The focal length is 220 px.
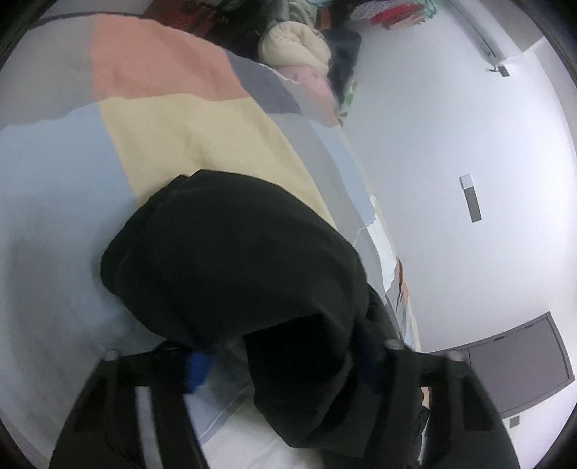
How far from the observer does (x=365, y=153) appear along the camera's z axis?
4.569 ft

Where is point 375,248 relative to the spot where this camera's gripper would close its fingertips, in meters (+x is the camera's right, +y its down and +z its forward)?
(0.185, -0.024, 0.291)

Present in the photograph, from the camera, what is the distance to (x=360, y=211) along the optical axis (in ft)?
1.33

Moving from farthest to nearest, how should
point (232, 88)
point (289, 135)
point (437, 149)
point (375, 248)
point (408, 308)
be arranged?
point (437, 149) → point (408, 308) → point (375, 248) → point (289, 135) → point (232, 88)

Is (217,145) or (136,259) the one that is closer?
(136,259)

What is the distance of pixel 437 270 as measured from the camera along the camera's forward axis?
1.43 meters

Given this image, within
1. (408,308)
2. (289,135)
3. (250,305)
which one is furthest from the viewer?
(408,308)

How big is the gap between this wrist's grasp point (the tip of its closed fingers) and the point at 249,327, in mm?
59

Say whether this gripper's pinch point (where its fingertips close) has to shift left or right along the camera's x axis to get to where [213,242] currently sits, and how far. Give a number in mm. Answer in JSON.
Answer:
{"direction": "left", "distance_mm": 26}

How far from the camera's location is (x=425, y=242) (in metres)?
1.42

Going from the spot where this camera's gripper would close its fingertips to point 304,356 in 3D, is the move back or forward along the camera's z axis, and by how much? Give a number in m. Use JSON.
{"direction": "back", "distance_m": 0.045}

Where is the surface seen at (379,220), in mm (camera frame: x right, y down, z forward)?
(239, -55, 522)

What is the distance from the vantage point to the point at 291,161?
0.24m

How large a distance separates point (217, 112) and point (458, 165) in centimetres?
162.0

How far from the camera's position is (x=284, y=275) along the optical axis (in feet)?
0.25

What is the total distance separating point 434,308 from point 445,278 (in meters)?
0.31

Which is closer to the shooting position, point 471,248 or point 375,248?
point 375,248

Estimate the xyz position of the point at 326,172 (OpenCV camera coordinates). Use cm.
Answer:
(6.4, -10.6, 32.1)

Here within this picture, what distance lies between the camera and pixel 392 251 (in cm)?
55.5

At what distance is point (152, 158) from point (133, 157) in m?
0.01

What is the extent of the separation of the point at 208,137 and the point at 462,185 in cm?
166.3

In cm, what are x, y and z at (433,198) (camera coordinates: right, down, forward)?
(104.6, -30.6, 128.2)

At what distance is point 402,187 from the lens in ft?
4.47

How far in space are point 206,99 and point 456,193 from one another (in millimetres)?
1649

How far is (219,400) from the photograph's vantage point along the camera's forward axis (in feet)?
0.35

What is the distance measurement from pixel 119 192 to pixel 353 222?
326 millimetres
